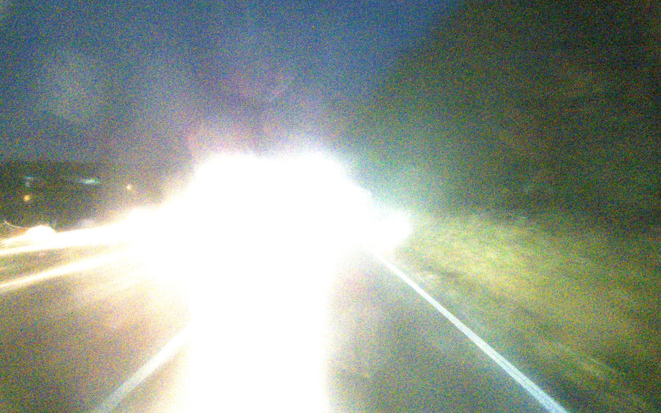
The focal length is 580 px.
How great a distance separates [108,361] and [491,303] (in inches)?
244

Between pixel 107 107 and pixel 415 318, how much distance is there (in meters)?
28.5

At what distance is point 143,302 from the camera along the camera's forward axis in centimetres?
915

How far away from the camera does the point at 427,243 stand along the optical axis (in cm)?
2087

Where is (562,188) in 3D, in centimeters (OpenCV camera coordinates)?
(720, -53, 1798)

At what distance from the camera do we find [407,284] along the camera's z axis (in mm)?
11364

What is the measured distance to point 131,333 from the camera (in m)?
6.82

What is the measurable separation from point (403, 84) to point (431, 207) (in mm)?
12715

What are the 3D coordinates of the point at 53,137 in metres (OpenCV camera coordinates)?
(-15.24, -3.61, 32.22)

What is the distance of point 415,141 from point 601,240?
26.4m

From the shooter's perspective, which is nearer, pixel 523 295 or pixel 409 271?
pixel 523 295

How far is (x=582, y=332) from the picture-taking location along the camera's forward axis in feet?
24.3

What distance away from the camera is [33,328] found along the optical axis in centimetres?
716

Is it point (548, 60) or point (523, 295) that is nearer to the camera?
point (523, 295)

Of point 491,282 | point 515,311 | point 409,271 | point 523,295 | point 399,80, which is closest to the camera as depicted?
point 515,311

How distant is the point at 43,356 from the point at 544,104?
16345 millimetres

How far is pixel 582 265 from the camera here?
34.4ft

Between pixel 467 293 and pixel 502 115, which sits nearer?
pixel 467 293

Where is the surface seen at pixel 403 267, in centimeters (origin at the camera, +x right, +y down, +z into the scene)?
(184, 146, 1467)

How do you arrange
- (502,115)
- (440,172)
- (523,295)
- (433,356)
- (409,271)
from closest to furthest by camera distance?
(433,356) < (523,295) < (409,271) < (502,115) < (440,172)

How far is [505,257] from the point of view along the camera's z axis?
44.8ft

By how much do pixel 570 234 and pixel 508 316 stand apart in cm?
525

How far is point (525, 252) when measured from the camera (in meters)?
13.1
